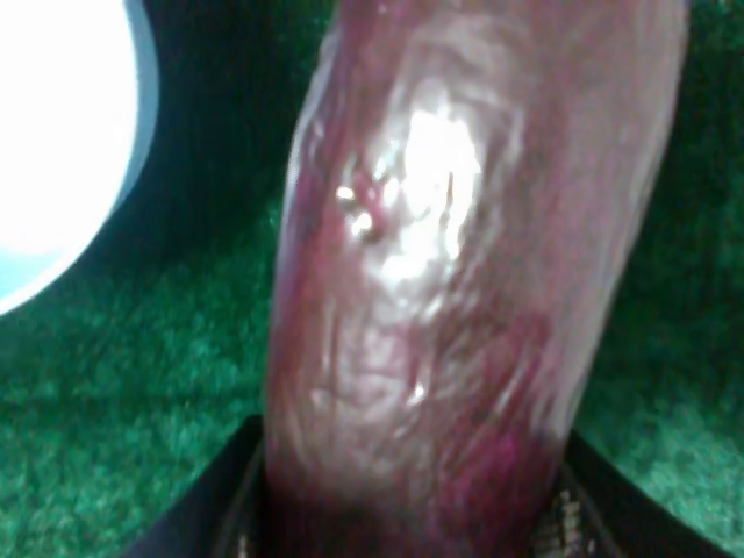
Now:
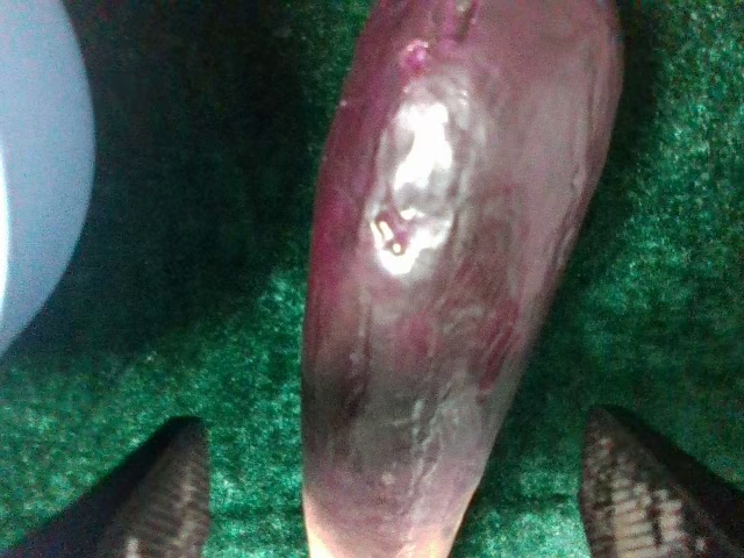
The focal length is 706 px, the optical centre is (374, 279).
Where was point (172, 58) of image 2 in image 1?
[203, 50]
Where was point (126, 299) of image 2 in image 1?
[163, 222]
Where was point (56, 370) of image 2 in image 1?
[108, 277]
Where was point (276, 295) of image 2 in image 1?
[271, 220]
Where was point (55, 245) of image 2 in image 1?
[141, 152]
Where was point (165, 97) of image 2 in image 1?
[197, 76]
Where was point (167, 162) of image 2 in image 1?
[197, 121]
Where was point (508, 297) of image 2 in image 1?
moved
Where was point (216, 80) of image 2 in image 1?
[233, 65]
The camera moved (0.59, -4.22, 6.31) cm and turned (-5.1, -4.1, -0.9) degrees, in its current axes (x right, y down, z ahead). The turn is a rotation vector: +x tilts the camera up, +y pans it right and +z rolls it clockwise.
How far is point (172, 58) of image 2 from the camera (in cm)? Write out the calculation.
Match in image 1: (203, 50)
Lens distortion: small
With the camera's turn undone = (203, 50) rotated by (5.1, 4.1, 0.9) degrees = (255, -20)
Parallax in x = 255 − 172 = 83 px
Pixels from centre = 255 − 374 = -119 px
Depth = (focal length × move right − pixels from centre × move ahead) / parallax = (706 × 0.59 − (-119) × 6.31) / 83 = (416.54 − (-750.89)) / 83 = 1167.43 / 83 = 14.1 cm
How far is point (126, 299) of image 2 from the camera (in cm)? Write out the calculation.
Match in image 1: (163, 222)
Lens distortion: small
With the camera's turn undone = (163, 222) rotated by (5.1, 4.1, 0.9) degrees = (216, 157)
Parallax in y = 157 − 299 = -142 px
Pixels from centre = 157 − 279 = -122 px
Depth = (focal length × move down − pixels from centre × move ahead) / parallax = (706 × (-4.22) − (-122) × 6.31) / (-142) = (-2979.32 − (-769.82)) / (-142) = -2209.5 / (-142) = 15.6 cm
